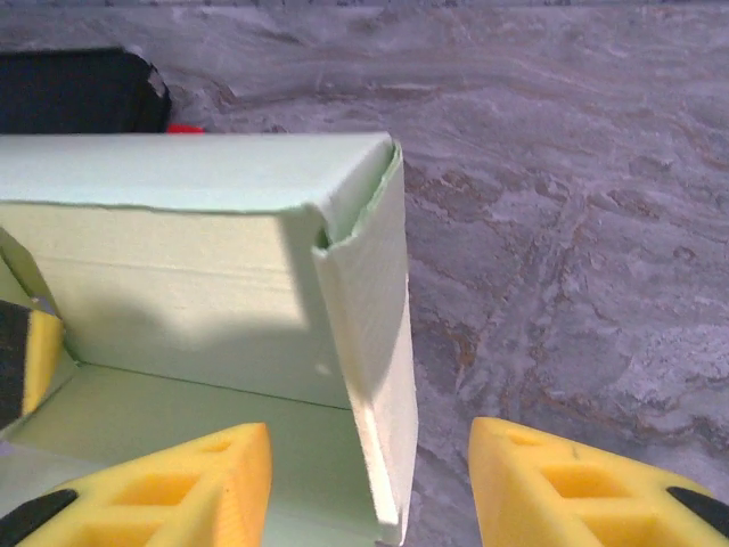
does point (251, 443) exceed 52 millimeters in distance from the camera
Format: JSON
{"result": true}

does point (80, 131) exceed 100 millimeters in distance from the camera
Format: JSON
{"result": true}

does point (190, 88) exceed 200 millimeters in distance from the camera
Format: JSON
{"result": true}

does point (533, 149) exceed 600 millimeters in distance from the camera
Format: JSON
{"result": false}

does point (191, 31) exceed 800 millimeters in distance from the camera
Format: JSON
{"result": false}

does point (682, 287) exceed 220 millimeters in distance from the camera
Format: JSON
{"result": true}

